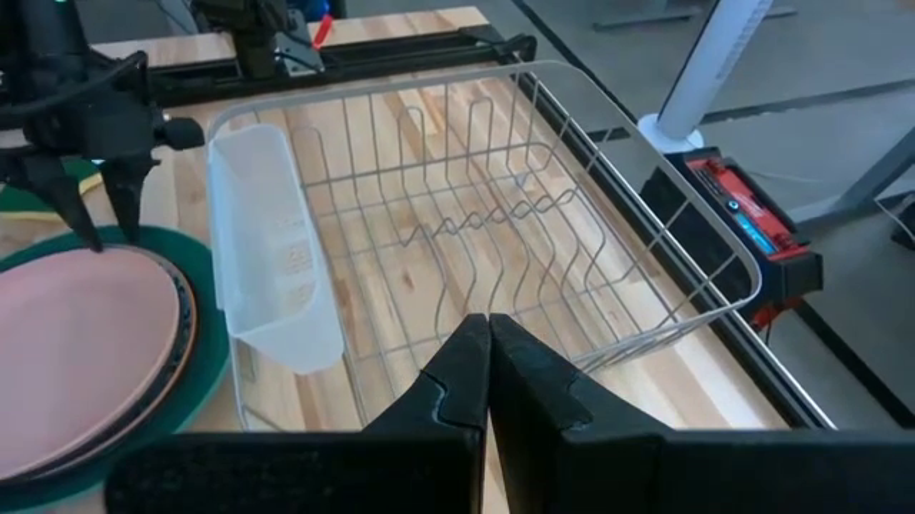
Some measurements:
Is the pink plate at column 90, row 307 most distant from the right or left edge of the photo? right
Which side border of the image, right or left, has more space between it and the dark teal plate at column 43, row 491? right
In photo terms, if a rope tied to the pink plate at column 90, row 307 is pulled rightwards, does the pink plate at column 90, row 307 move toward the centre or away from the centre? toward the centre
